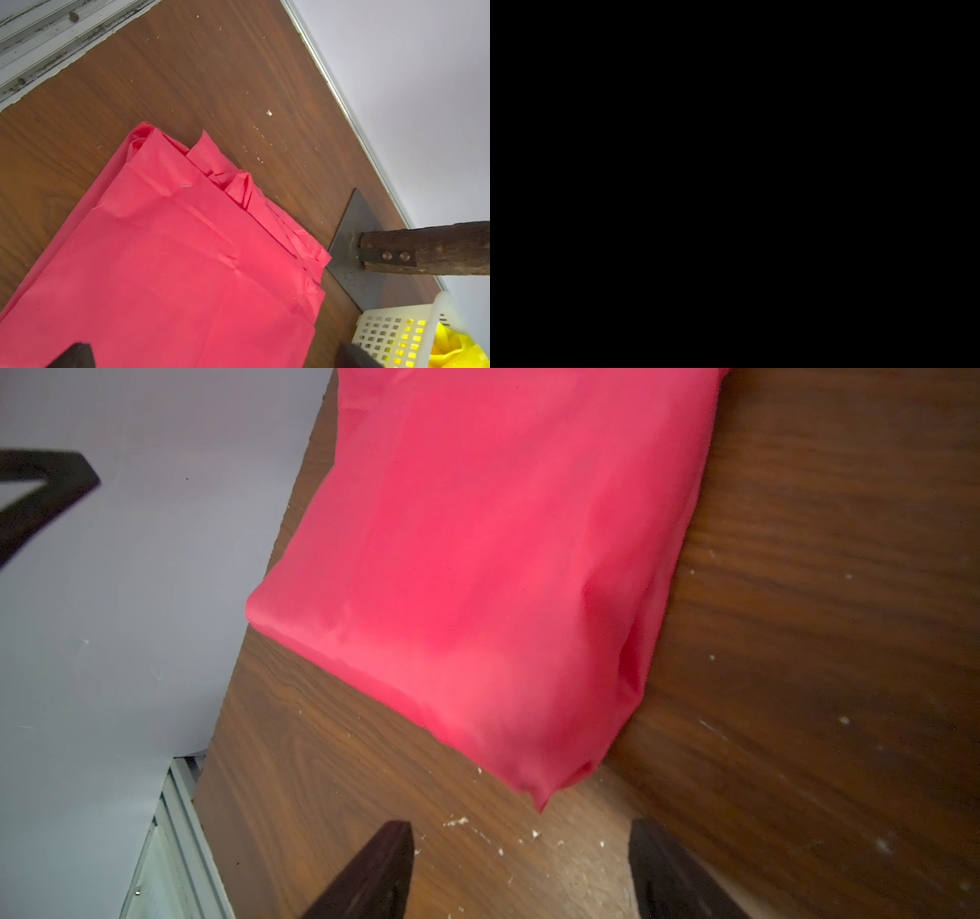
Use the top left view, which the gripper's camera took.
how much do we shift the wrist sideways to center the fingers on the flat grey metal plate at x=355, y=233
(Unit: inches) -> Right: 9.2in.
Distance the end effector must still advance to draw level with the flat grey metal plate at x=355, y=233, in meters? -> 0.280m.
